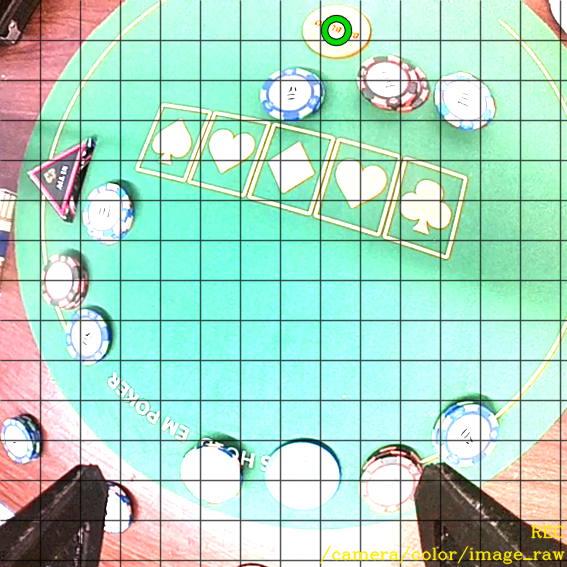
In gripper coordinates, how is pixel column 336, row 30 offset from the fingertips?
57mm to the right, 155mm up, 241mm forward
